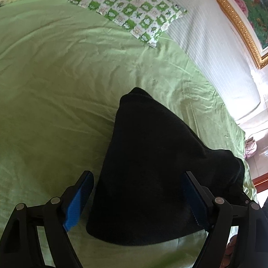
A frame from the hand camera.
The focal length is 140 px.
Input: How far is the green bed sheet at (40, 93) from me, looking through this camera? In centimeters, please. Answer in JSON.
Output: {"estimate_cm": 12.7}
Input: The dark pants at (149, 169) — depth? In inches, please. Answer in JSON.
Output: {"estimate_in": 4.5}
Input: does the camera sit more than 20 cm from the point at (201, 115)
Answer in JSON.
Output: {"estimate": true}
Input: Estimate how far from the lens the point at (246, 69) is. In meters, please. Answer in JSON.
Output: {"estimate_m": 0.546}
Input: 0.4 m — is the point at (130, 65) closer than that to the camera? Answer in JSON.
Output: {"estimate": true}
